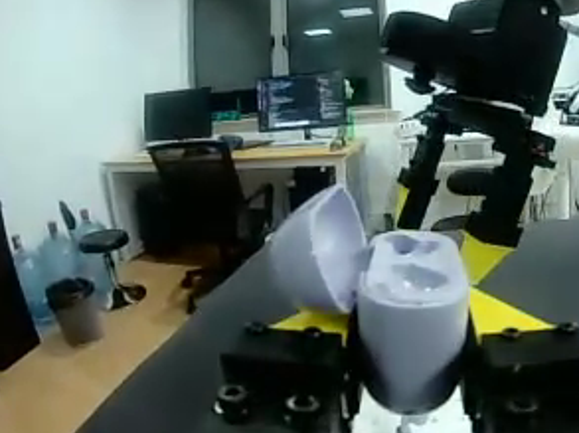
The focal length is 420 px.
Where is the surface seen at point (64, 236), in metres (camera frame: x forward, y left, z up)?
(2.102, 1.283, -0.171)

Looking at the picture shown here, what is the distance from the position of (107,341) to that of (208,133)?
4.895 ft

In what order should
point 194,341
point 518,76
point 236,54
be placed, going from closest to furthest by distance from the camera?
point 518,76 < point 194,341 < point 236,54

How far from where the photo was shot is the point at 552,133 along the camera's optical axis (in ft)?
3.21

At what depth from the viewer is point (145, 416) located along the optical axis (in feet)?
1.02

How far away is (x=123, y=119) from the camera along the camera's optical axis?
276.1 centimetres

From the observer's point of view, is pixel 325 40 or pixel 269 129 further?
pixel 325 40

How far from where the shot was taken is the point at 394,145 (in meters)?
2.56

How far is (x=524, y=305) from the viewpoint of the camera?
14.88 inches

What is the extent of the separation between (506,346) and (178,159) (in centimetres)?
194.8

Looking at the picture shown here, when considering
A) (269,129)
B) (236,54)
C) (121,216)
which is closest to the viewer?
(269,129)

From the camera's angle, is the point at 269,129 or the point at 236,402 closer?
the point at 236,402

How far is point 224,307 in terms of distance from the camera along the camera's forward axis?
19.72 inches

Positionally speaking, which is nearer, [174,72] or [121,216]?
[121,216]

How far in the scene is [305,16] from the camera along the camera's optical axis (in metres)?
2.84

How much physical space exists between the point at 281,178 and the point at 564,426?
7.781 ft

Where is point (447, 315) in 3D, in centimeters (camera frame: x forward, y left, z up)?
(8.3, -3.2, -2.2)

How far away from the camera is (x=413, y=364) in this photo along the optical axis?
0.288ft

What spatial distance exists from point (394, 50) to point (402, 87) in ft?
8.58

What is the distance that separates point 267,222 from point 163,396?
180.4 centimetres

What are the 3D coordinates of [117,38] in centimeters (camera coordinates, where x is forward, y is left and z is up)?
(261.2, 130.4, 115.2)

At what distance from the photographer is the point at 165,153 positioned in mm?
1933

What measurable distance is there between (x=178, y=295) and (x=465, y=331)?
235.7 centimetres
